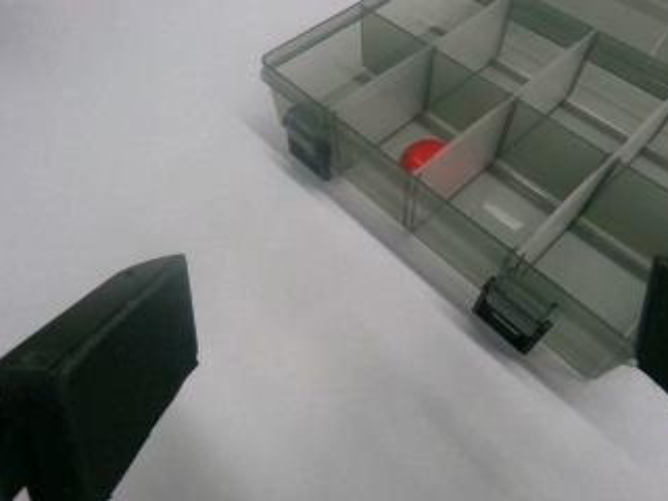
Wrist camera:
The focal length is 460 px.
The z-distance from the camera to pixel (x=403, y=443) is 0.162m.
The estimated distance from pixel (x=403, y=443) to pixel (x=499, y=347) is 0.053m.
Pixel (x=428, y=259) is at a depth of 0.198m.
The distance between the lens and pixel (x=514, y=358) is 0.173m.
